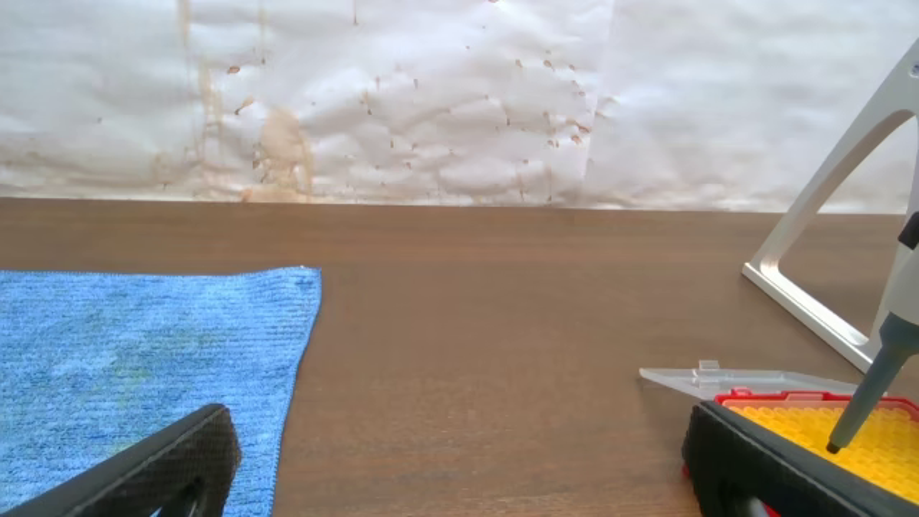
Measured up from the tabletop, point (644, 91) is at 0.156 m.
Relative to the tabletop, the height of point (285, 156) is 0.059 m.
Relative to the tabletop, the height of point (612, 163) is 0.063 m.
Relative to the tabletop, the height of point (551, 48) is 0.197 m.
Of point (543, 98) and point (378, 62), point (378, 62) is higher.
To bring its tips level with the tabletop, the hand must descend 0.166 m.
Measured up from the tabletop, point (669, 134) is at 0.104 m.
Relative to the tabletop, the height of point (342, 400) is 0.000 m.
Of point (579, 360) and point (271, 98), point (579, 360) is lower.
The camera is 0.245 m above the tabletop.
